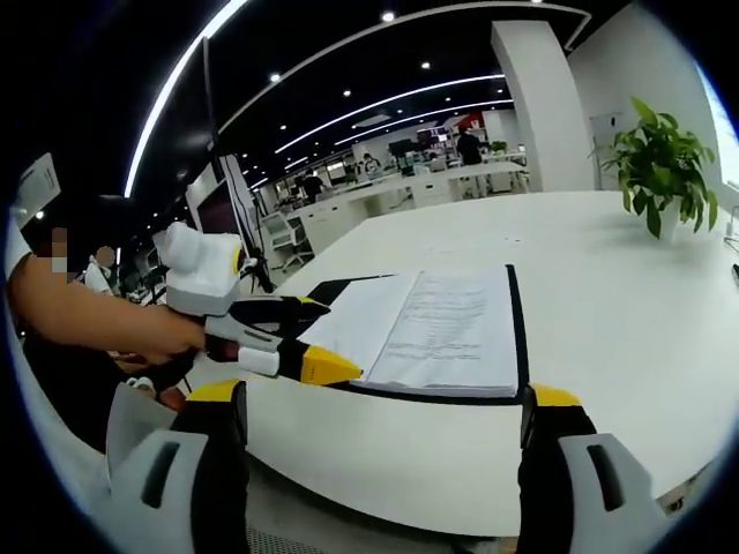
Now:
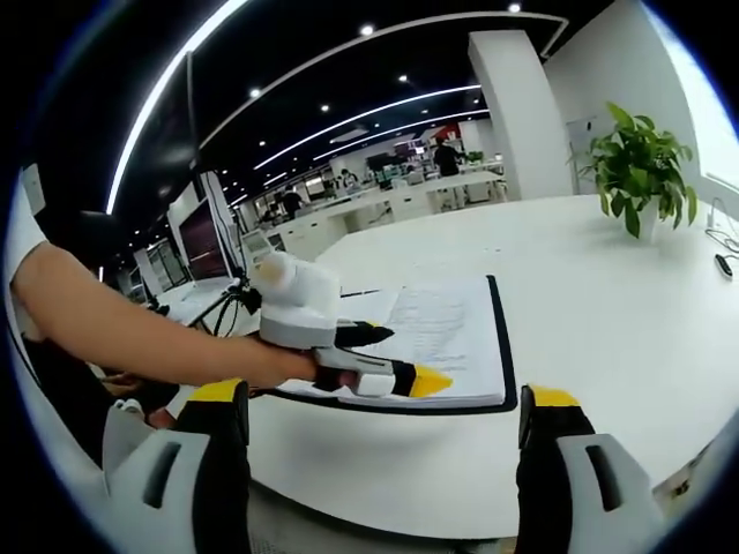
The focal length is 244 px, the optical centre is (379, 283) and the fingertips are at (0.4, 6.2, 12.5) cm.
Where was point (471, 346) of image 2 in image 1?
[486, 335]
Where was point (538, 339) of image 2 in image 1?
[554, 333]
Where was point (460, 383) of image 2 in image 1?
[472, 373]
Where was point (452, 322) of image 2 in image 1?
[468, 310]
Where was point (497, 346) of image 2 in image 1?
[512, 337]
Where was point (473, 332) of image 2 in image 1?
[490, 322]
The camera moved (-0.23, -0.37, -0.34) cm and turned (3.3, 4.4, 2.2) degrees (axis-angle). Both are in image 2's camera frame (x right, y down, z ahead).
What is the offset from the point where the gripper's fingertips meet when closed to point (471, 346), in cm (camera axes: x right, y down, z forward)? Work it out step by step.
Match in image 1: (486, 335)
Lens distortion: small
Without the rotation = (486, 335) rotated by (-3.3, -4.4, -2.2) degrees = (468, 344)
Shift in x = 468 - 471 = -3 px, too small to triangulate
Depth by eye: about 30.5 cm
Right of the camera: about 12.4 cm
Down from the camera: about 8.5 cm
Offset = (right, down, depth) - fingertips = (12.4, 8.5, 30.5) - (0.4, 6.2, 12.5) = (12.0, 2.3, 18.0) cm
Would closing now pinch that exact spot? no
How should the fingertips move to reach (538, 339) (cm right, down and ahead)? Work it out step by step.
Match in image 1: (554, 333)
Lens distortion: too large to triangulate
Depth by eye: about 28.0 cm
Right of the camera: about 22.1 cm
Down from the camera: about 7.8 cm
Offset = (right, down, depth) - fingertips = (22.1, 7.8, 28.0) - (0.4, 6.2, 12.5) = (21.7, 1.6, 15.5) cm
Would closing now pinch that exact spot? no
